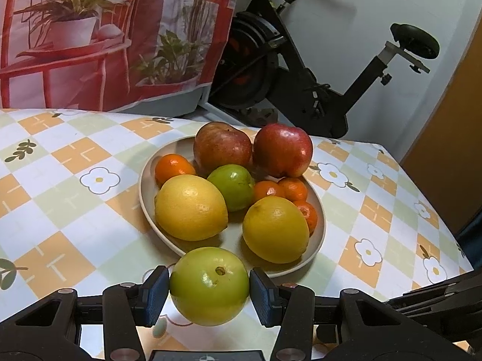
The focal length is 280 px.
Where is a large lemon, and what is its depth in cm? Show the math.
Location: (191, 210)
Edges: (155, 216), (223, 199)
Apparent size = √((223 − 155)² + (216 − 199)²) = 70 px
Real size ≈ 5.8 cm
Distance from the camera = focal length × real size / apparent size = 280 × 5.8 / 70 = 23.2 cm
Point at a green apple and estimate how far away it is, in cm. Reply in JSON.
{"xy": [208, 280], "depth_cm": 13.9}
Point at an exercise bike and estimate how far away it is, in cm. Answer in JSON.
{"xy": [250, 75], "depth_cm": 119.4}
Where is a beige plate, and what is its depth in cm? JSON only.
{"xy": [228, 239], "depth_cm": 26.5}
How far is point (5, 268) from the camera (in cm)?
19.1
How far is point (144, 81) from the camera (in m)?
0.92
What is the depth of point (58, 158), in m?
0.29
